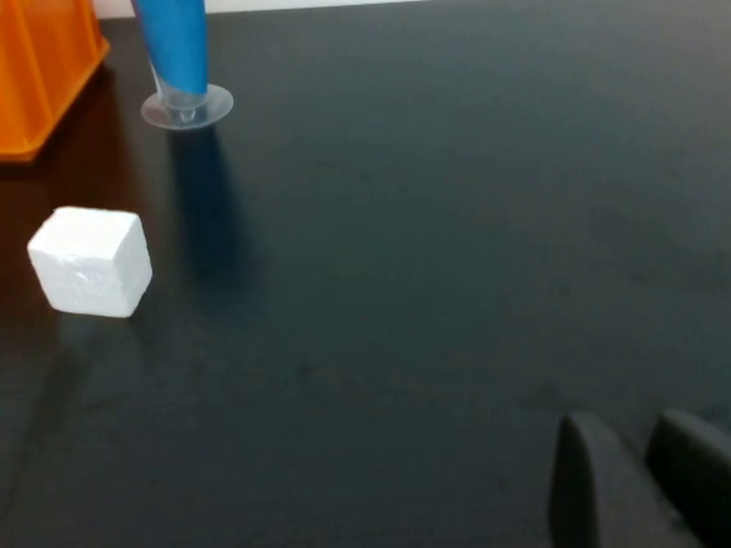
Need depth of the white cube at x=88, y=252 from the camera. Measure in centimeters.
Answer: It's 28.4 centimeters away.
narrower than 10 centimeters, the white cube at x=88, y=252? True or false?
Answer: True.
